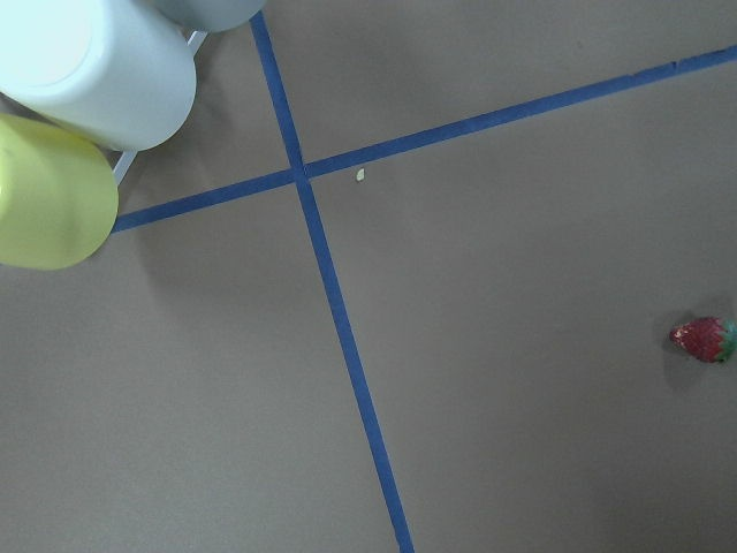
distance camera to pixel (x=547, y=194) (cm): 36
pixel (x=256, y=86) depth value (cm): 35
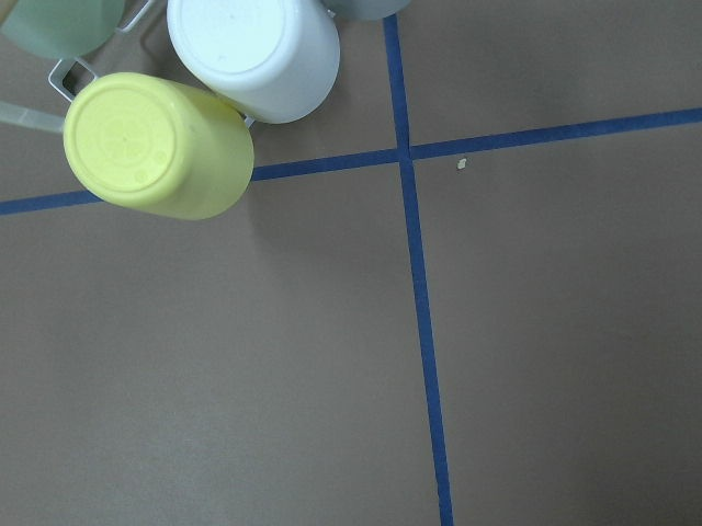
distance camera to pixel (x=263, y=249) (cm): 37
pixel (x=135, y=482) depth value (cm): 40
